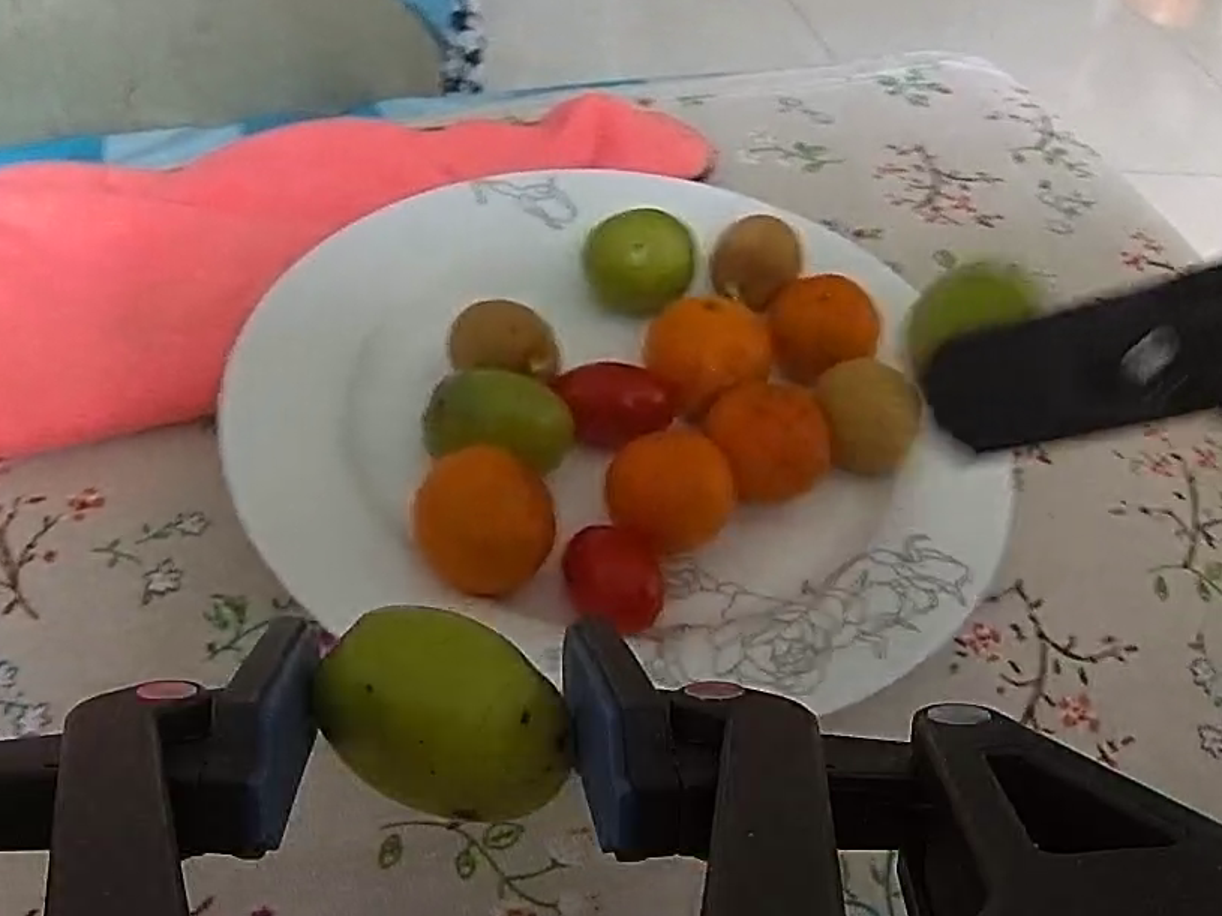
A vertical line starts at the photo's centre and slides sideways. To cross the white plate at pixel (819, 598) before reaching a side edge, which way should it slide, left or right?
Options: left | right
right
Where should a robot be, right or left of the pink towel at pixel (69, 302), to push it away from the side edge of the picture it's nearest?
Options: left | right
left
